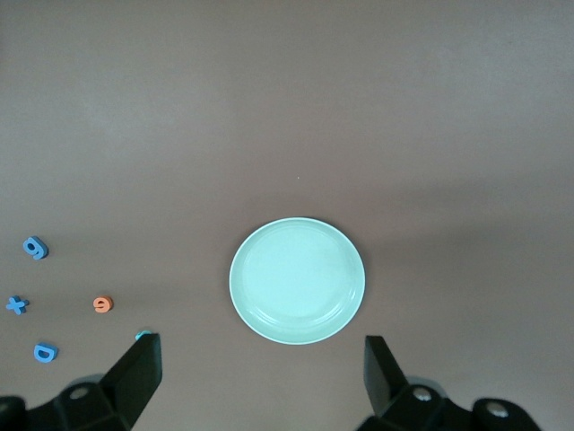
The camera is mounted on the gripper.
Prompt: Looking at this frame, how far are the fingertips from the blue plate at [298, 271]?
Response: 36.2 cm, roughly.

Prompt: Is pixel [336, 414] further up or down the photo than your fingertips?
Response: In the photo, pixel [336, 414] appears further down.

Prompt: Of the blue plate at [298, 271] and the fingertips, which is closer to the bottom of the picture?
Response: The fingertips are nearer the bottom of the picture than the blue plate at [298, 271].

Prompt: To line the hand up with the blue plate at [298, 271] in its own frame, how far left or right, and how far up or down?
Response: It's 2.8 cm right and 6.4 cm down.

